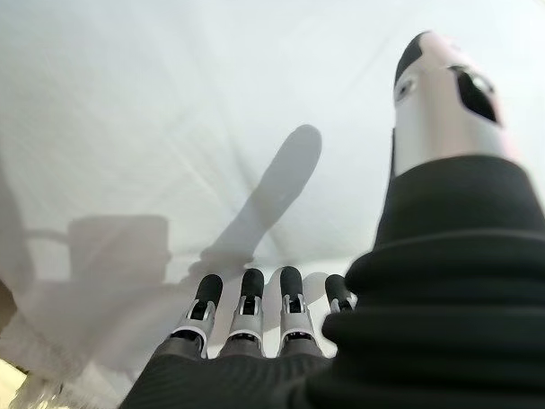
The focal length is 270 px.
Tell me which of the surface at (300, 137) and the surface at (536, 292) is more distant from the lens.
the surface at (300, 137)

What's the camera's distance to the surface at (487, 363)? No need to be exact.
43 mm

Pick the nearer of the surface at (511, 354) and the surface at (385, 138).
the surface at (511, 354)

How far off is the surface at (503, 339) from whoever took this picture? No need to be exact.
43 mm

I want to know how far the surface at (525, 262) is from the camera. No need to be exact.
45 mm

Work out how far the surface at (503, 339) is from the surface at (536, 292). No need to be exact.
10 mm

